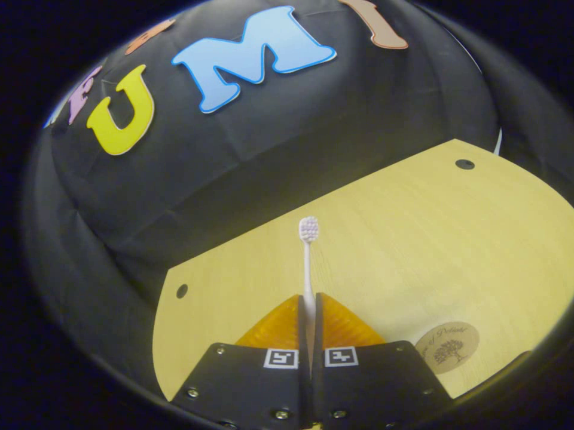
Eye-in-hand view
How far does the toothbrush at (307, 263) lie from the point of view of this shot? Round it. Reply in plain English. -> The toothbrush at (307, 263) appears at a camera distance of 0.16 m.
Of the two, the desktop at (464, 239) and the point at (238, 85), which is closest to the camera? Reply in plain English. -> Between the desktop at (464, 239) and the point at (238, 85), the one closer to the camera is the desktop at (464, 239).
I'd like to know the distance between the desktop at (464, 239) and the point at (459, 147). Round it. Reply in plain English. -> The distance separating the desktop at (464, 239) and the point at (459, 147) is roughly 0.42 m.
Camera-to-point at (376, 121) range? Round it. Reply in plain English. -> In this image, the depth of the point at (376, 121) is roughly 0.41 m.
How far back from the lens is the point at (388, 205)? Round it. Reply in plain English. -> Measured from the camera, the point at (388, 205) is 0.37 m away.
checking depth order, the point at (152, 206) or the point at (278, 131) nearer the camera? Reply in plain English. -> Of the point at (152, 206) and the point at (278, 131), the lower depth value goes to the point at (278, 131).
